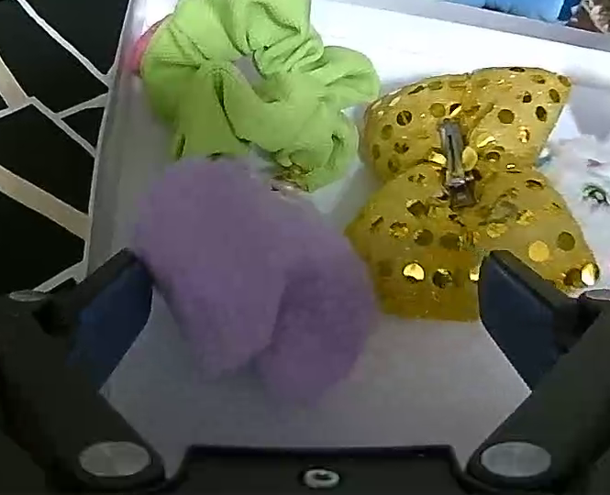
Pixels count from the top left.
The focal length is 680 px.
Operator: Locate the gold sequin bow and estimate the distance from the camera (centimeters).
Robot: <462, 196>, 21.2 cm
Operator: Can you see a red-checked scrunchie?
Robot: No
Operator: Locate the green scrunchie with one point.
Robot: <251, 87>
